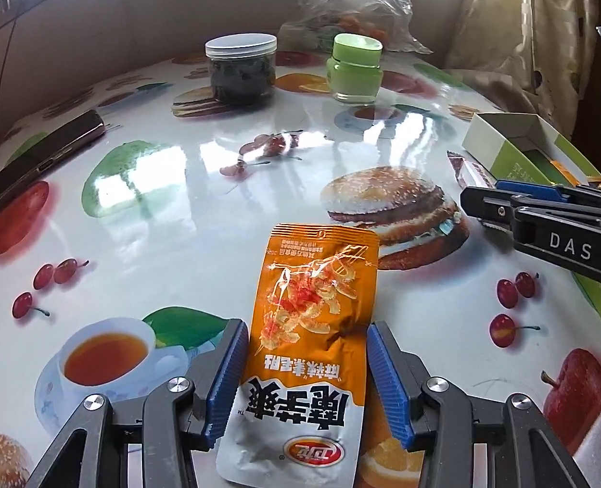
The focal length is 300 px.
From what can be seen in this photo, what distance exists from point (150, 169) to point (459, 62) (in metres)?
0.734

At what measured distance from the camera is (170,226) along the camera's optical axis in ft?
0.530

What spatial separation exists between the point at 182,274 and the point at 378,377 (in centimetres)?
10.5

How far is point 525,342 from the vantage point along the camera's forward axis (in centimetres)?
12.3

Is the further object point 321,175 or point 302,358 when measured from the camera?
point 321,175

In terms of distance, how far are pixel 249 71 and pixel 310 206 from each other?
6.53 inches

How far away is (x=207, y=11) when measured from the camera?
0.366m

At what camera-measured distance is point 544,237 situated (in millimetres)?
87

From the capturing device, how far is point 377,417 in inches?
4.10

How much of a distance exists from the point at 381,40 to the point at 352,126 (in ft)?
0.939

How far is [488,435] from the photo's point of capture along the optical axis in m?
0.058

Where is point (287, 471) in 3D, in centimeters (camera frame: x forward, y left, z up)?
(8.6, 0.5, -8.4)

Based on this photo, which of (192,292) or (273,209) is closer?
(192,292)

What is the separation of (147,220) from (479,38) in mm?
806

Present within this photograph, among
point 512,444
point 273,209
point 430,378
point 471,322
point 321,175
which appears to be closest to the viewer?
point 512,444

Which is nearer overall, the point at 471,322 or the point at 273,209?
the point at 471,322

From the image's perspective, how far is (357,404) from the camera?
0.100m

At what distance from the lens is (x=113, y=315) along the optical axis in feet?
0.411

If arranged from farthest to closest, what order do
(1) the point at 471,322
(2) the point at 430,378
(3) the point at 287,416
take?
(1) the point at 471,322, (3) the point at 287,416, (2) the point at 430,378

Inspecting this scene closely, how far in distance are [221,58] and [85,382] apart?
0.877 ft

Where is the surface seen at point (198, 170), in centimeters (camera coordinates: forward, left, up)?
(19.3, 7.1, 5.1)

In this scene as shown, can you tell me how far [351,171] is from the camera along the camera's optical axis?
0.198 metres

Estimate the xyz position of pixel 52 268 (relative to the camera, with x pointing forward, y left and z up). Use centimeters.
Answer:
(13.8, 15.8, -1.4)
